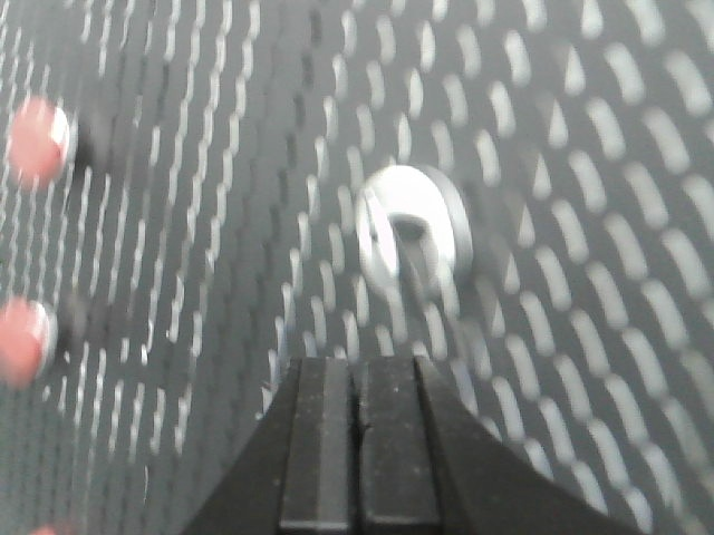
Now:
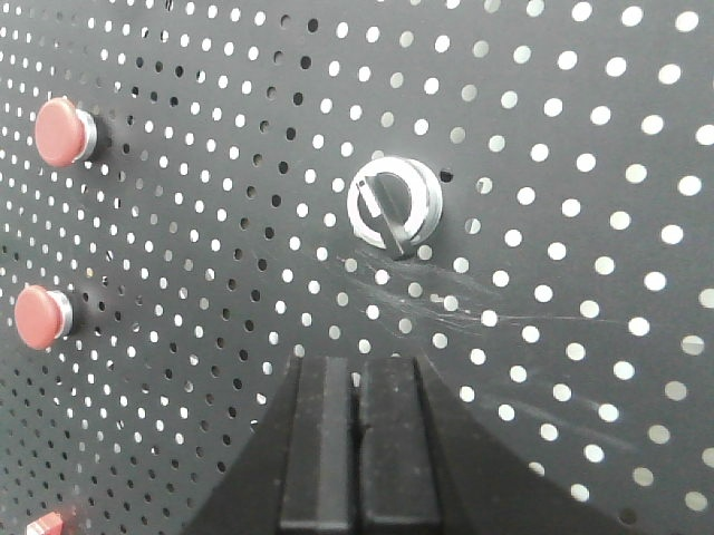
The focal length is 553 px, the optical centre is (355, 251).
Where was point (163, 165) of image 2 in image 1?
[150, 170]
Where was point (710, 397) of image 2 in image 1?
out of view
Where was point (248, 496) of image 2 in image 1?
on the gripper
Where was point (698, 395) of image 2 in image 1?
out of view
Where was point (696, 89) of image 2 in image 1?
out of view
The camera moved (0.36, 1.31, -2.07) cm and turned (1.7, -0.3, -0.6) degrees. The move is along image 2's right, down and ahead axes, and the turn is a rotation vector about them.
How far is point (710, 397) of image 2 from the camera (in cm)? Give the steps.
In image 1: out of view, so can't triangulate
Depth ≈ 18.6 cm
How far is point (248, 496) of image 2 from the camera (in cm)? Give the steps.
In image 1: it moves with the camera, so can't triangulate
Depth ≈ 7.2 cm
